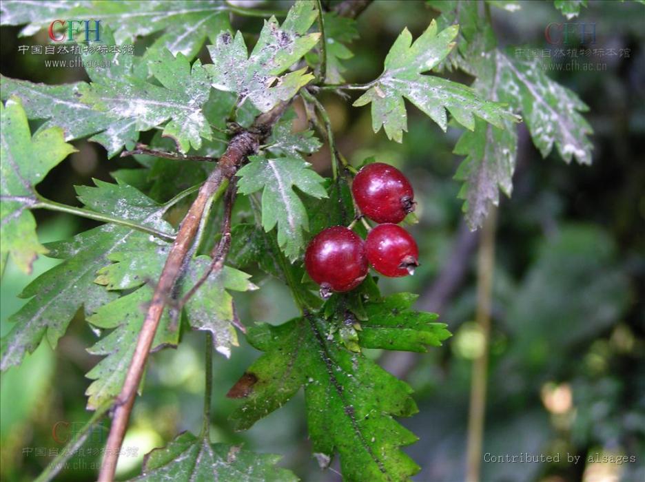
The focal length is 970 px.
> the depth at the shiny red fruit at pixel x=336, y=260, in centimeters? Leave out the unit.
14.0
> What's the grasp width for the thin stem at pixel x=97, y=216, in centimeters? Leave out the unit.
0.1
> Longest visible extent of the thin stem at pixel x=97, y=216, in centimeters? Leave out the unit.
2.1
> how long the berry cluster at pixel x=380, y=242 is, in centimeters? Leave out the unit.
2.1
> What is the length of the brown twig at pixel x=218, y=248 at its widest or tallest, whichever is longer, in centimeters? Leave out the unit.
1.9
